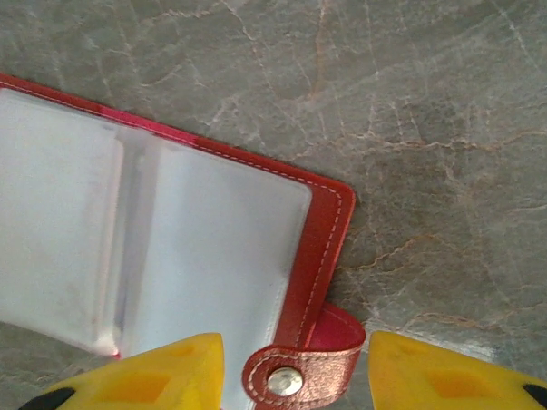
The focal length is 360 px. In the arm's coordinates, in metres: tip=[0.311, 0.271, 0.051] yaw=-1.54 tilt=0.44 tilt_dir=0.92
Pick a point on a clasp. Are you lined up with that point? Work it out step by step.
Clasp: at (288, 382)
Spot straight below the gripper: (298, 344)
Gap right in the picture ~ -0.002 m
Gap up in the picture ~ -0.011 m
Picture right, in the arm's axes = (cos(yaw), sin(yaw)) = (cos(-1.54), sin(-1.54)) = (0.031, -1.000)
Picture up, in the arm's axes = (-sin(yaw), cos(yaw)) = (1.000, 0.031)
Move = gap right * picture right + gap up * picture up = -0.002 * (0.031, -1.000) + (-0.011) * (1.000, 0.031) = (-0.011, 0.002) m
New position = tip + move = (0.311, 0.271) + (-0.011, 0.002) = (0.300, 0.273) m
Distance to move = sqrt((-0.011)**2 + 0.002**2) = 0.011 m
Lined up (within 0.02 m)? 0.011 < 0.02, so yes
